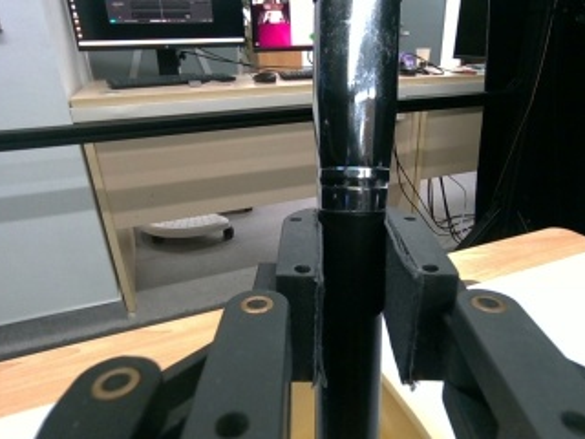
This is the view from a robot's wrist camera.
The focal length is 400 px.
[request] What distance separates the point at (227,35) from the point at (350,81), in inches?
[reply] About 63.6 inches apart.
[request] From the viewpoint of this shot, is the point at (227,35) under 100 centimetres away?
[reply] No.
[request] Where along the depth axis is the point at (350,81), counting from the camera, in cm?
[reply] Around 9.2 centimetres.
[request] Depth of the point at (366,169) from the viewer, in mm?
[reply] Looks like 96 millimetres.
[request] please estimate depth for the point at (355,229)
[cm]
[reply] It's 9.7 centimetres away.
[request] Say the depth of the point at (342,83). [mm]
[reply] Roughly 93 millimetres.
